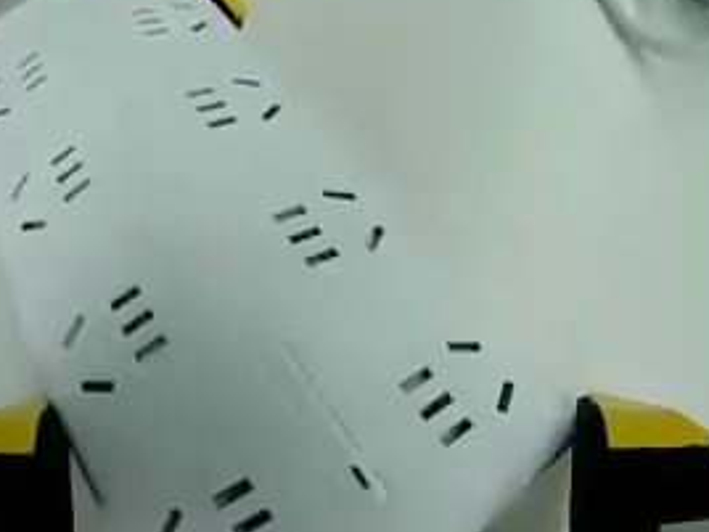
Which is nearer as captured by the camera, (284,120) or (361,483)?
(361,483)

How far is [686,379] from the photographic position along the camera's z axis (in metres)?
0.14

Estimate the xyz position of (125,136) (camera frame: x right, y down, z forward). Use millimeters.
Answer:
(-56, -31, 126)

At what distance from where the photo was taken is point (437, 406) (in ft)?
0.34

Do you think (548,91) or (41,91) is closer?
(41,91)

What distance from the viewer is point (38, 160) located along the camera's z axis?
0.410ft

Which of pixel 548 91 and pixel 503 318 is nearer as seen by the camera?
pixel 503 318

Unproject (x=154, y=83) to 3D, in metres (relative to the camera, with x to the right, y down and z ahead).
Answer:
(-0.053, -0.047, 0.136)

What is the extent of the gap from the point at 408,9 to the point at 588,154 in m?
0.09

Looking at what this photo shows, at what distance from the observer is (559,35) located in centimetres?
20.6

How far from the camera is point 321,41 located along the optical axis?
0.638 ft

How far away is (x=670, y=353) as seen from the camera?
0.465 feet

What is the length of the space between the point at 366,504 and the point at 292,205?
0.07 metres

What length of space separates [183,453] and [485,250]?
98 millimetres

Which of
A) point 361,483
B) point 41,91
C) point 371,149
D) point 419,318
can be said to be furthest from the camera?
point 371,149

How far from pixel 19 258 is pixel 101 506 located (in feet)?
0.20

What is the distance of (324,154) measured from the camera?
13.2 centimetres

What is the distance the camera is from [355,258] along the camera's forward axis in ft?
0.39

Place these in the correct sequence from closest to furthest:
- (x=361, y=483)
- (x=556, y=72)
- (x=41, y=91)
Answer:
(x=361, y=483)
(x=41, y=91)
(x=556, y=72)

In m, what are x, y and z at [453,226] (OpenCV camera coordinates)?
(0.029, -0.011, 0.159)

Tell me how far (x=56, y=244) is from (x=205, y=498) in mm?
66

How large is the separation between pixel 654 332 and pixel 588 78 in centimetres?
10.4

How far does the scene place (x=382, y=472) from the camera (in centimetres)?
9.3
